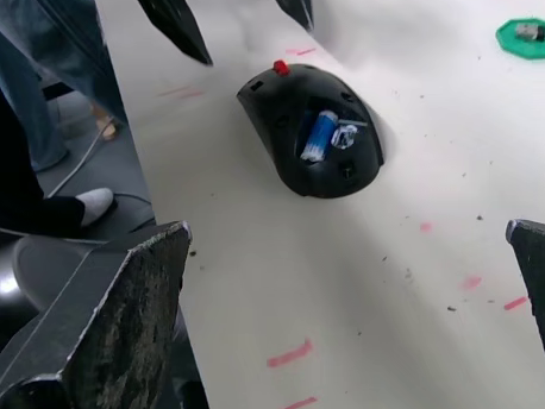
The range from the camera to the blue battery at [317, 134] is 24.1 cm.
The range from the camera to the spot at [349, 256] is 22.1 cm.
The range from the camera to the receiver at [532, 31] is 30.4 cm.
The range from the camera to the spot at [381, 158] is 25.0 cm.
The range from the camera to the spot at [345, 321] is 20.0 cm.
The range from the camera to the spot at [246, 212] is 24.7 cm.
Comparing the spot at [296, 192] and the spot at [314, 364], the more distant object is the spot at [296, 192].
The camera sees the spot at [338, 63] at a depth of 32.1 cm.
